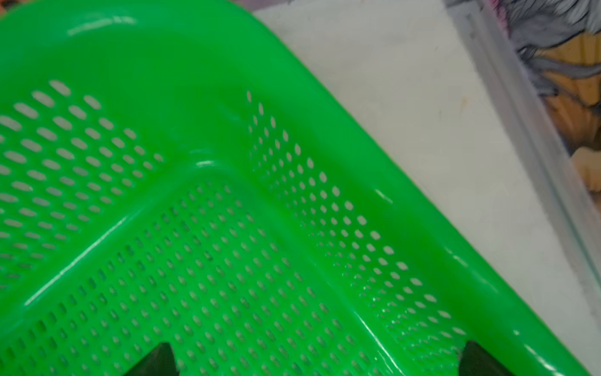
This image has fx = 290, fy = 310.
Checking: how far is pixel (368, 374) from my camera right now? 16.1 centimeters from the camera.
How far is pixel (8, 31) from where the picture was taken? 9.5 centimeters or so.
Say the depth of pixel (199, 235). The camera is 17.9 centimeters from pixel (199, 235).
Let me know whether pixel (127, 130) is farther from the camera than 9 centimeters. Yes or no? Yes.
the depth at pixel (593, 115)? 22.3 centimeters or so.
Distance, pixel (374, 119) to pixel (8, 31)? Close to 18.2 centimeters.
